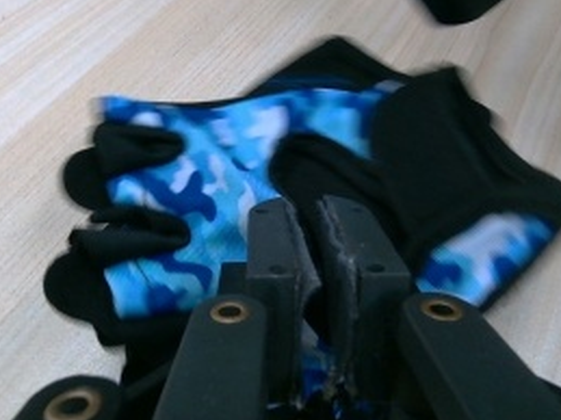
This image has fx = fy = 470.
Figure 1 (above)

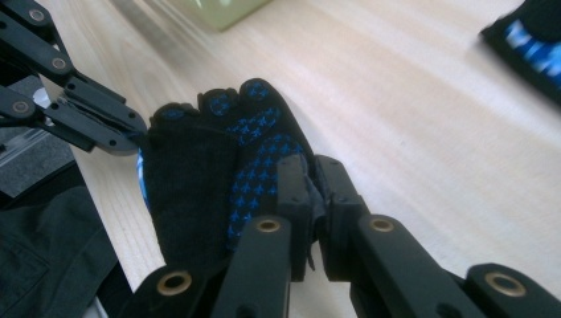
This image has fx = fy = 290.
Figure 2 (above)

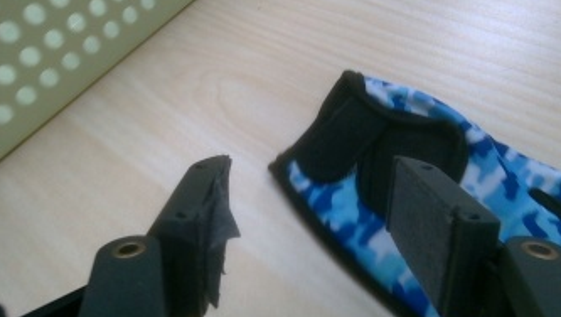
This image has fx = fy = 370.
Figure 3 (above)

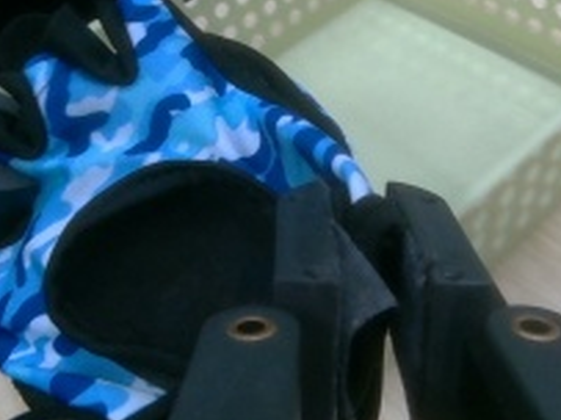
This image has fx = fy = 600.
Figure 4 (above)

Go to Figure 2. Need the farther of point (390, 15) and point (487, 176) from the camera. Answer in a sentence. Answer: Of point (390, 15) and point (487, 176), the one with the larger depth is point (390, 15).
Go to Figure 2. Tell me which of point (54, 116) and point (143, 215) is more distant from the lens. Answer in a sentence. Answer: As for point (54, 116) and point (143, 215), the farther away is point (143, 215).
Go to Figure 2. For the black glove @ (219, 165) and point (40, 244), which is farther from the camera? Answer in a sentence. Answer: Out of the black glove @ (219, 165) and point (40, 244), the one further from the camera is point (40, 244).
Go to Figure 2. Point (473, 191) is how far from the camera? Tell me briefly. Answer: The range from the camera to point (473, 191) is 0.128 m.
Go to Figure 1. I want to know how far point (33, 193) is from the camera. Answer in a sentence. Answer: The estimated depth of point (33, 193) from the camera is 0.141 m.
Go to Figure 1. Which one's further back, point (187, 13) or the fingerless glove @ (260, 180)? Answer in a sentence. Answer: Of the pair point (187, 13) and the fingerless glove @ (260, 180), the one farther out is point (187, 13).
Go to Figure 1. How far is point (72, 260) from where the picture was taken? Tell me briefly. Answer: The z-distance from the camera to point (72, 260) is 0.084 m.
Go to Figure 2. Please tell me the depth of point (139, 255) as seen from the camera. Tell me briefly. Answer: The z-distance from the camera to point (139, 255) is 0.140 m.
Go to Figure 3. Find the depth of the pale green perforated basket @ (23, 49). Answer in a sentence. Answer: The depth of the pale green perforated basket @ (23, 49) is 0.179 m.
